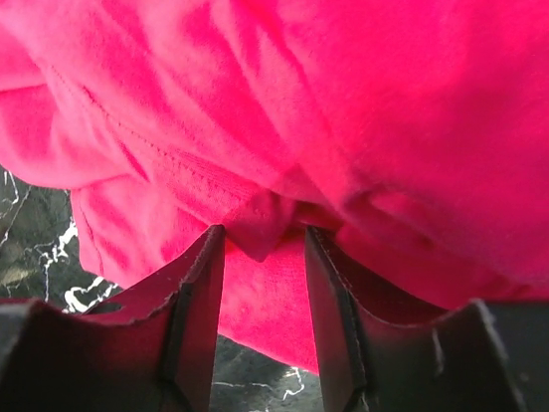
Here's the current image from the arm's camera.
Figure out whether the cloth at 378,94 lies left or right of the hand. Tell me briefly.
Easy: right.
